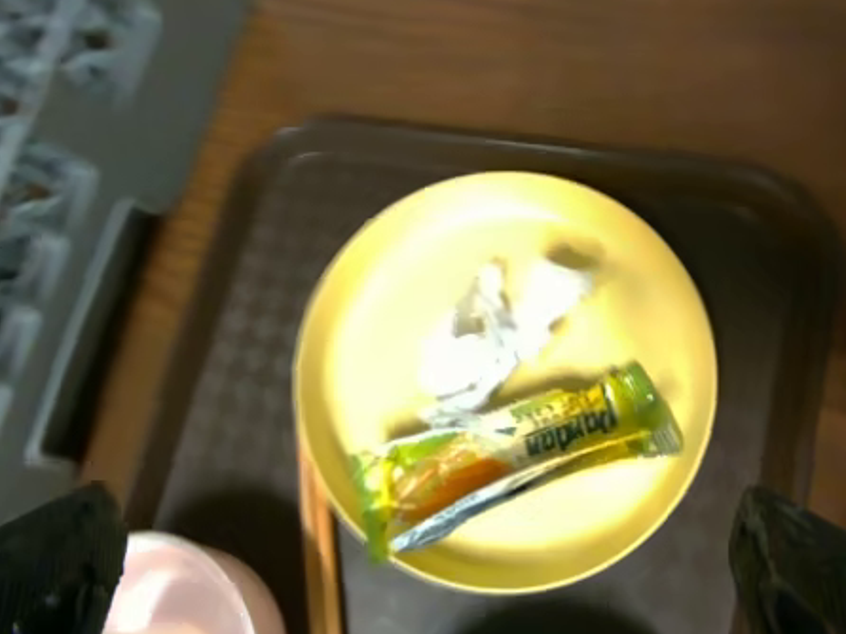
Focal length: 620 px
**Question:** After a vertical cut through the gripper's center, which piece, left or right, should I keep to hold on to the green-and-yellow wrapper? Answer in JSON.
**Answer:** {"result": "right"}

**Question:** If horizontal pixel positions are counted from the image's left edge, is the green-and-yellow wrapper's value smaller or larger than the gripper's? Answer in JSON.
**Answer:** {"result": "larger"}

